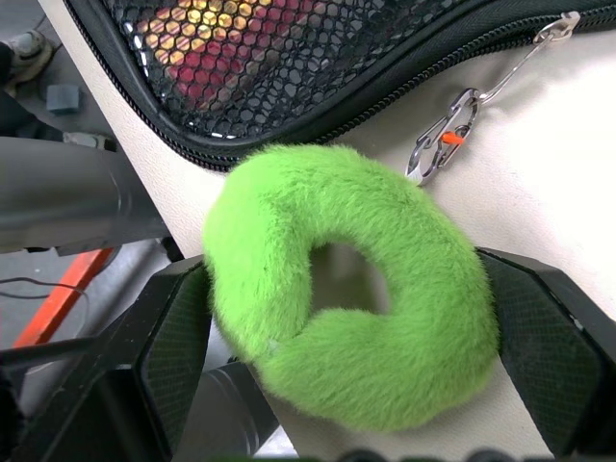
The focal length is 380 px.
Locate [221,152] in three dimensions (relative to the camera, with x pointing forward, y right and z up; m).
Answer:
(0.114, -0.024, 0.024)

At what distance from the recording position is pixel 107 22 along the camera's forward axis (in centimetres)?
12.5

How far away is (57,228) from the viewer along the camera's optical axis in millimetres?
312

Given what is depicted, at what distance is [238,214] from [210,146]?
0.120 feet

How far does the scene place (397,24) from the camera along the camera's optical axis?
0.11 meters

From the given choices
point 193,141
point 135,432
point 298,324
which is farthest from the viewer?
point 193,141

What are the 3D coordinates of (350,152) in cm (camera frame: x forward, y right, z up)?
(9.6, 1.2, 2.0)

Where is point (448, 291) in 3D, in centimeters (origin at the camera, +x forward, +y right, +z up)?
(8.5, 3.3, -1.4)

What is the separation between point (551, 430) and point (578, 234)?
6.0cm

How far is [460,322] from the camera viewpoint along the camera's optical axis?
0.08 m

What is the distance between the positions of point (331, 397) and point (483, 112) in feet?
0.29

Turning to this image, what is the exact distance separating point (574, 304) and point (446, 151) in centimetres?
5.6

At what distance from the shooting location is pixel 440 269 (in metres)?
0.09

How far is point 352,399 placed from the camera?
3.17 inches

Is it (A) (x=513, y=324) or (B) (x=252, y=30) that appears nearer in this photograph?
(A) (x=513, y=324)

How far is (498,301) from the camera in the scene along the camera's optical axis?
0.278 ft

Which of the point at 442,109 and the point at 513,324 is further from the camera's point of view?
the point at 442,109

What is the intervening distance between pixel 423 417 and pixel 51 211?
0.32 metres

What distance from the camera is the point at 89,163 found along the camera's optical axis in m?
0.34

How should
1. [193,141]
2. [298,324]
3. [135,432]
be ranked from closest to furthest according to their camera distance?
[135,432]
[298,324]
[193,141]

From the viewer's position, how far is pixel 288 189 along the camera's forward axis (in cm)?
8.8

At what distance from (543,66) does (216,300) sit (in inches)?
4.48

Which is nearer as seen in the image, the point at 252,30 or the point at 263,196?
the point at 263,196
